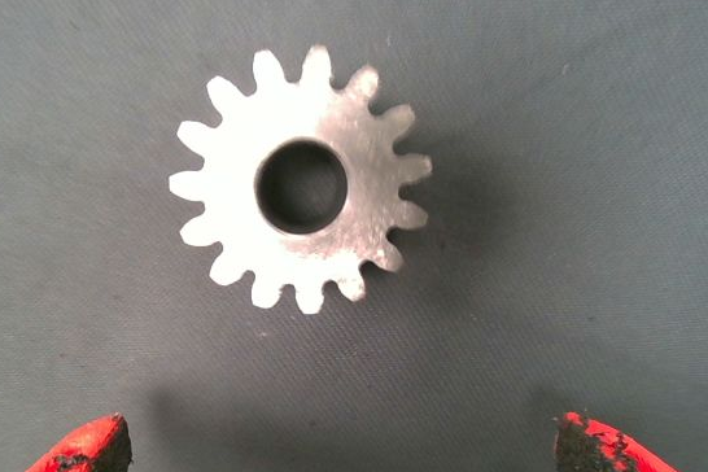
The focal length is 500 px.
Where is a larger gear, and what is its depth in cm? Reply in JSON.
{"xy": [287, 113], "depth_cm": 8.0}
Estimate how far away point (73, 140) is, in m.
0.105
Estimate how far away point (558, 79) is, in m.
0.100
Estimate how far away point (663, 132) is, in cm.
10.4
